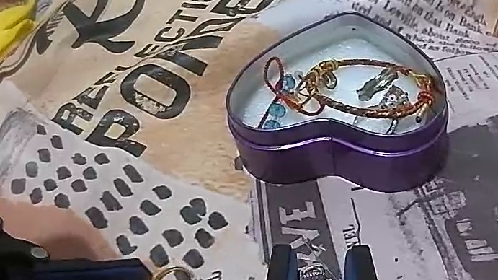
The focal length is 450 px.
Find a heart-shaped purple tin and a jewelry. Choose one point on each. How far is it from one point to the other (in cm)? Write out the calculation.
Heart-shaped purple tin: at (281, 144), depth ≈ 19.3 cm
Jewelry: at (305, 95), depth ≈ 21.2 cm
Difference in the image plane ≈ 2.6 cm
Depth difference = 21.2 - 19.3 = 1.9 cm
Distance = √(difference in the image plane² + depth difference²) = √(2.6² + 1.9²) = 3.2 cm
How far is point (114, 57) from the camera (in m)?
0.270
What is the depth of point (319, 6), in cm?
26.8
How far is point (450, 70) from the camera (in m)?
0.246
